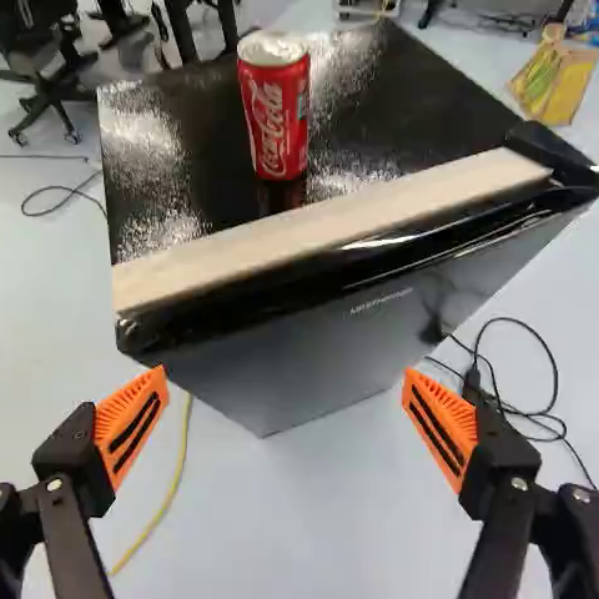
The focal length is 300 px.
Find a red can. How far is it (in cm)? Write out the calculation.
Pixel: (275, 112)
Edge pixels: (242, 106), (308, 106)
Span in the image = 308 - 242 = 66 px
Real span: about 5.7 cm
Distance = focal length * real span / span in the image = 300 * 5.7 / 66 = 25.9 cm
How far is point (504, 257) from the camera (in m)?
0.337
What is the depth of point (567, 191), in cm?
29.4
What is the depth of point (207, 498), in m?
0.856
